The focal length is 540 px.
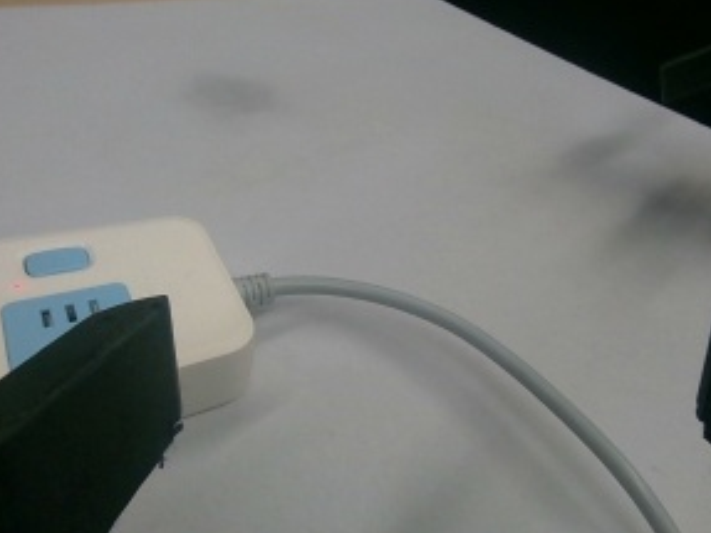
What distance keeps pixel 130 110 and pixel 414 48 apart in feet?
0.889

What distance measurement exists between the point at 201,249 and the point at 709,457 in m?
0.220

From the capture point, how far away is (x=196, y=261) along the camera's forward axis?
197 millimetres

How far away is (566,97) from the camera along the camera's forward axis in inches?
18.79

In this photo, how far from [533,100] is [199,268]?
365mm

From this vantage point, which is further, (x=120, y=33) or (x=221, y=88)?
(x=120, y=33)

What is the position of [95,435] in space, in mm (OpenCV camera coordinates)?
(-33, 21, 69)

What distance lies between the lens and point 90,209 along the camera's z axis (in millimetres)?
250

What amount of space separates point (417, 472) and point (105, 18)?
38.3 cm

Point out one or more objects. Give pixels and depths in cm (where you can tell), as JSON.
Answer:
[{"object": "strip", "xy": [50, 303], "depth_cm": 16.9}, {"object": "cable", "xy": [469, 330]}]

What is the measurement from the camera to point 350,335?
0.224 metres

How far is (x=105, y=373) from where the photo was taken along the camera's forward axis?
0.071m

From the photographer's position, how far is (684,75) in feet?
1.049

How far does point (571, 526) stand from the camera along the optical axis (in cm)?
17.7

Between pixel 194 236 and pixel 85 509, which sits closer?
pixel 85 509

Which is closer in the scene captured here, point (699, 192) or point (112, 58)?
point (112, 58)

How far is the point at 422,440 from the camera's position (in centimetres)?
19.3

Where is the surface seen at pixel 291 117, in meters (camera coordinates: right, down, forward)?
(-0.040, -0.095, 0.349)
